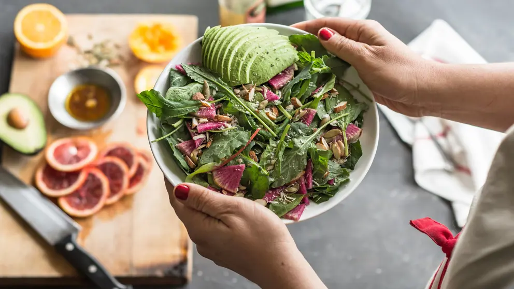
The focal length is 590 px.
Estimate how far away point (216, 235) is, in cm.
57.2
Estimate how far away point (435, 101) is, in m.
0.639
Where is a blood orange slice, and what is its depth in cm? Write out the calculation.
Pixel: (58, 181)
Edge pixels: (35, 180), (83, 182)
Apparent span = sqrt((83 - 35)**2 + (182 - 180)**2) = 48 px
Actual span ~ 6.7 cm
Distance from the camera = focal length * actual span / apparent span = 590 * 6.7 / 48 = 82.4 cm
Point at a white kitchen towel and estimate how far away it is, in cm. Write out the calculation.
Pixel: (445, 139)
Edge pixels: (434, 21), (459, 226)
Apparent span = sqrt((459 - 434)**2 + (226 - 21)**2) = 207 px
Actual span ~ 29.8 cm
Distance from the camera = focal length * actual span / apparent span = 590 * 29.8 / 207 = 84.9 cm
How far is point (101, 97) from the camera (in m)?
0.871
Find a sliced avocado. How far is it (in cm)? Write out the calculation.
Pixel: (245, 53)
Edge pixels: (202, 51), (296, 56)
Apparent span = sqrt((296 - 202)**2 + (56 - 51)**2) = 94 px
Actual span ~ 9.6 cm
Distance from the camera = focal length * actual span / apparent span = 590 * 9.6 / 94 = 60.3 cm
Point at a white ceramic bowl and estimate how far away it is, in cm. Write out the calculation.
Pixel: (310, 210)
Edge pixels: (148, 113), (375, 149)
Apparent span = sqrt((375 - 148)**2 + (149 - 113)**2) = 230 px
Actual span ~ 23.2 cm
Distance from the camera = focal length * actual span / apparent span = 590 * 23.2 / 230 = 59.5 cm
